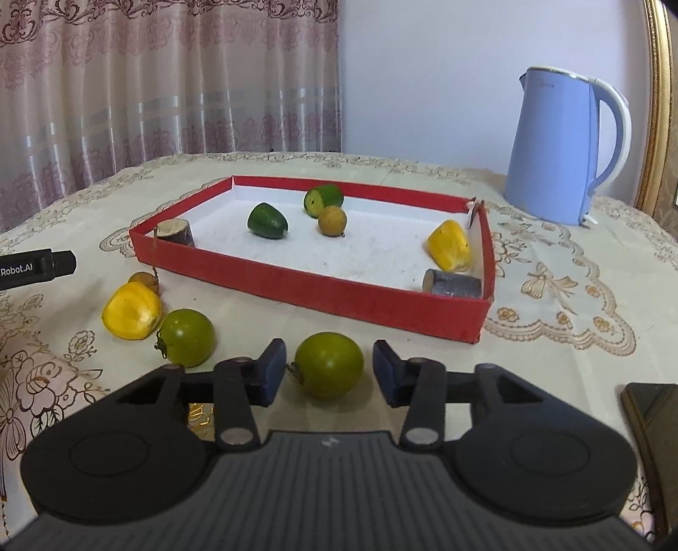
In the camera's view, which way would the green fruit @ 267,222 need to slide to line up with the yellow fruit @ 448,247: right or left?
right
Asked to hand over the left-hand one of the two as seen in the picture, which would you give, the yellow fruit @ 448,247 or the blue kettle?
the yellow fruit
If the green fruit @ 267,222 is dragged toward the blue kettle, which side of the green fruit @ 267,222 trails, left or right?
left
